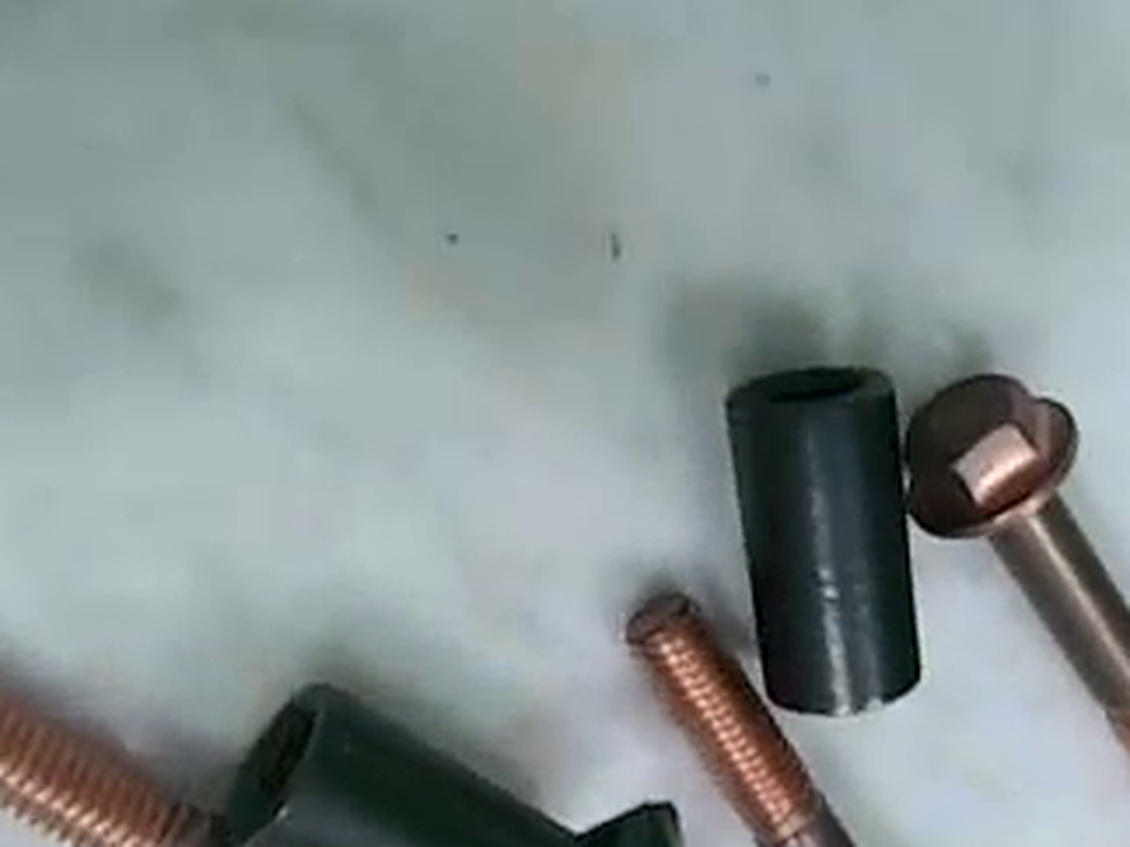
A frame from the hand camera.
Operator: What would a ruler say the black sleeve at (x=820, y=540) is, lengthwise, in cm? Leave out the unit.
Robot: 3.6
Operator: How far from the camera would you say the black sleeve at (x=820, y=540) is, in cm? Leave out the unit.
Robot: 15.6
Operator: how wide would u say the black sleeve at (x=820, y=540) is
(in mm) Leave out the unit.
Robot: 17
